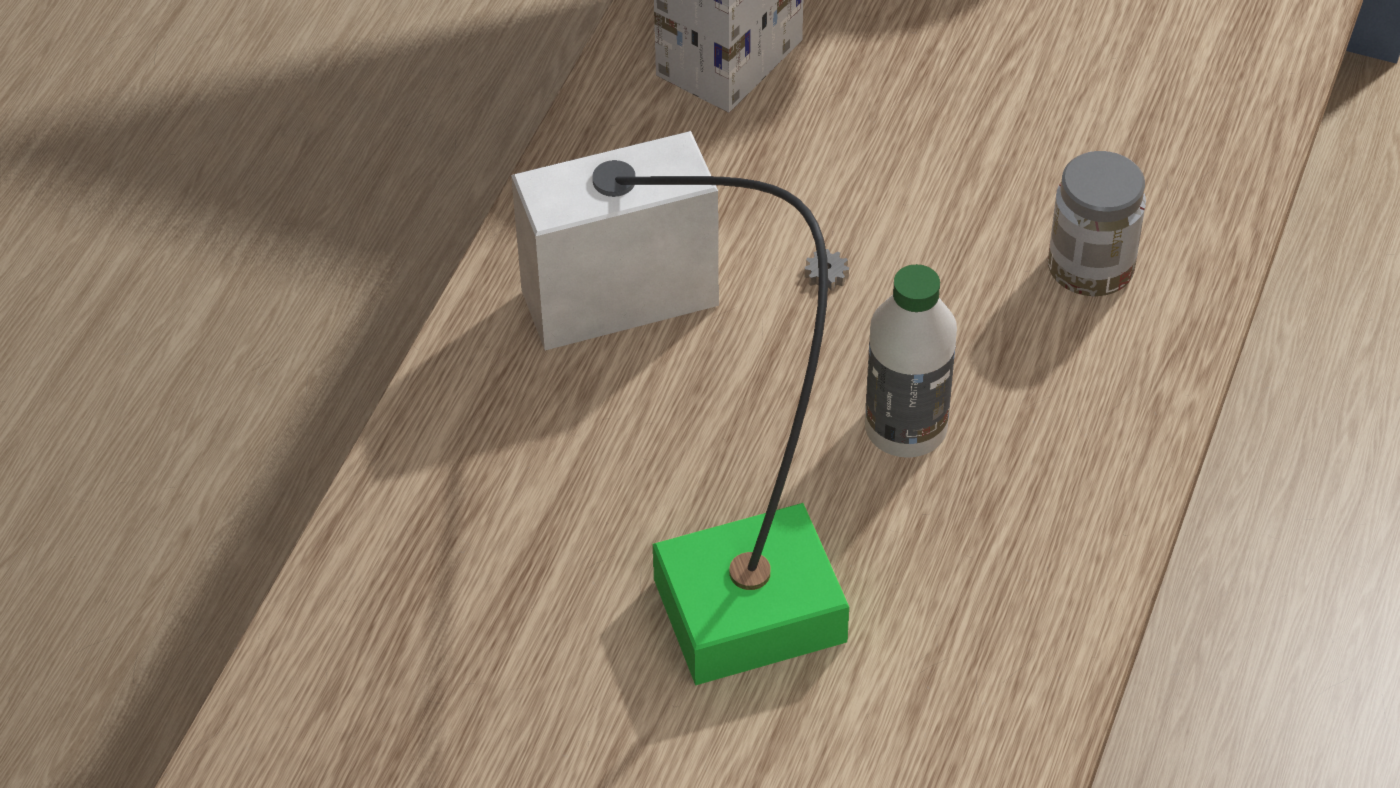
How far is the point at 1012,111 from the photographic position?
84.47 inches

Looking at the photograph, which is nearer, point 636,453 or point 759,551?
point 759,551

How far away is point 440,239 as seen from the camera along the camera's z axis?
290.2cm

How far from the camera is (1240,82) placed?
7.095 ft

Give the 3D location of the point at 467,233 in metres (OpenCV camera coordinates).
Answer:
(-0.237, -0.164, 2.907)

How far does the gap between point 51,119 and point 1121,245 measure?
1.434 metres

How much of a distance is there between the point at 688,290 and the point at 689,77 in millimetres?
221

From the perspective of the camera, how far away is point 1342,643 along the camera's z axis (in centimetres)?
258.3

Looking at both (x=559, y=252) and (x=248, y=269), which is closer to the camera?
(x=559, y=252)

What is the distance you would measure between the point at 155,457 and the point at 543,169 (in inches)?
36.00

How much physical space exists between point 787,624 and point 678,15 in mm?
526

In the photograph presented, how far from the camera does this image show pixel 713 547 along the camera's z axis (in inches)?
72.45

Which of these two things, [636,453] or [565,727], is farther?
[636,453]

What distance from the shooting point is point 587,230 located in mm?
1920

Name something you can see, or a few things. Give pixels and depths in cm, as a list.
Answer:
- gear (835, 270): 203.5 cm
- bottle (910, 366): 186.5 cm

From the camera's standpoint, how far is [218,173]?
2.963 metres

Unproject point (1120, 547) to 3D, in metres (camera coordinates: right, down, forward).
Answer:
(0.279, 0.102, 1.891)

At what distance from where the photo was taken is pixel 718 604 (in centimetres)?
181.2
